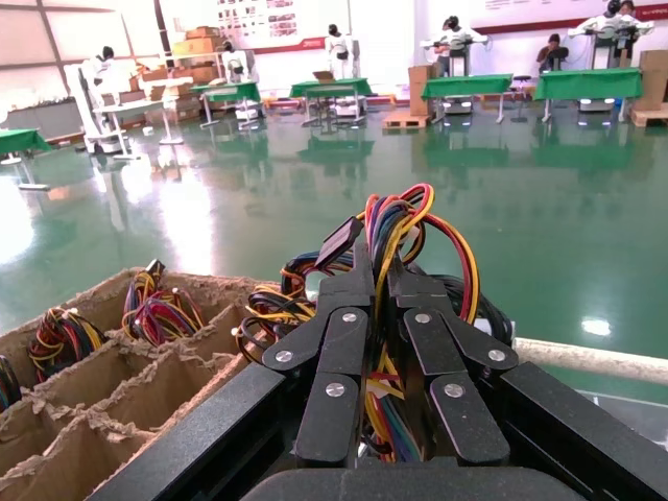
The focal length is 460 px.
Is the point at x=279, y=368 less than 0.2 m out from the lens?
yes
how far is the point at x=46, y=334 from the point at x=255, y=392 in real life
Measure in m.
0.459
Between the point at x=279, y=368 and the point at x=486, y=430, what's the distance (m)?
0.044
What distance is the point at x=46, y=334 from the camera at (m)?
0.458
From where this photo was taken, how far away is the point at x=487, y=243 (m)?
2.806
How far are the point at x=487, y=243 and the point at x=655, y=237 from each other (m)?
1.005
